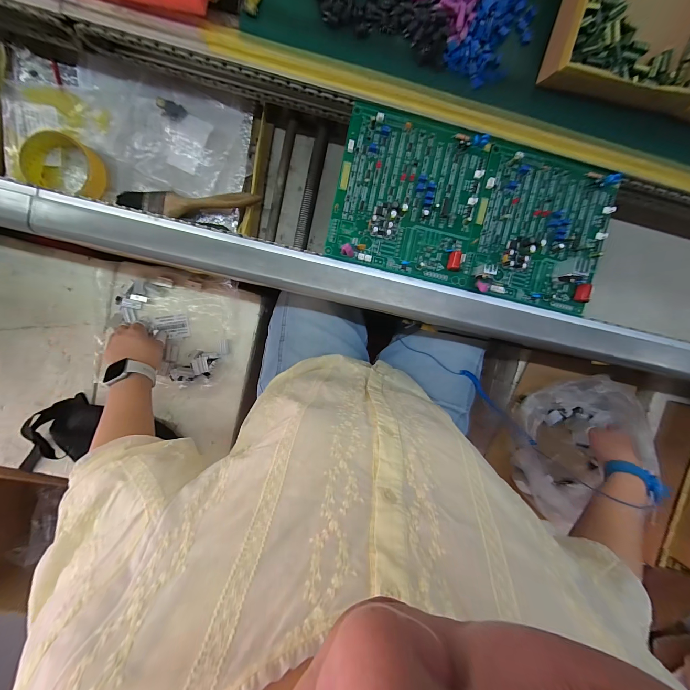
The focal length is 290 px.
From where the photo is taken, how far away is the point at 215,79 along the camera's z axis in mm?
367

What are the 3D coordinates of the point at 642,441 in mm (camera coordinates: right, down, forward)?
(551, 179, 539)

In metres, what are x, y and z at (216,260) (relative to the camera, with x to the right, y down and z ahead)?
(-0.160, -0.105, 0.362)

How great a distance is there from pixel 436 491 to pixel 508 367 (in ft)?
1.690

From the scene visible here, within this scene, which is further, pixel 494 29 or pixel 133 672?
pixel 494 29

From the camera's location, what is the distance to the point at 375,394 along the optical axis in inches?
15.21

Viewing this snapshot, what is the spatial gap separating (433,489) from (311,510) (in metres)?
0.102

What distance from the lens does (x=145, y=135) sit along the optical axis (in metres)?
0.415

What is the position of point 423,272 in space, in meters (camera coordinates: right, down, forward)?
(0.102, -0.094, 0.378)

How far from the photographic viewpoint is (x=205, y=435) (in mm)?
604

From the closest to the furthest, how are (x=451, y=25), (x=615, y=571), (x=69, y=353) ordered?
(x=615, y=571) → (x=451, y=25) → (x=69, y=353)

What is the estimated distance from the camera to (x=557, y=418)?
61.5 cm

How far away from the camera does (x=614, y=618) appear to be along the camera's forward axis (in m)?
0.203

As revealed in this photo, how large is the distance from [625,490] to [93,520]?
0.652 meters

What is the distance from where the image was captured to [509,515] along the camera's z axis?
0.795 feet

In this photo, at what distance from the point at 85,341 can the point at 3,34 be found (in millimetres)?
444

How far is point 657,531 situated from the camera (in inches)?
25.36

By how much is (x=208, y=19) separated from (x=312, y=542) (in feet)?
1.701

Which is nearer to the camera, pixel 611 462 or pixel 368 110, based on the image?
pixel 368 110

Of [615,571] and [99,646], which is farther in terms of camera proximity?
[615,571]

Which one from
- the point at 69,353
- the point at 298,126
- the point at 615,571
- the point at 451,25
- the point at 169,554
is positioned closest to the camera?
the point at 169,554

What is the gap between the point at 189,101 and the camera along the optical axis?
41.3 cm

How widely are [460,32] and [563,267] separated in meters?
0.302
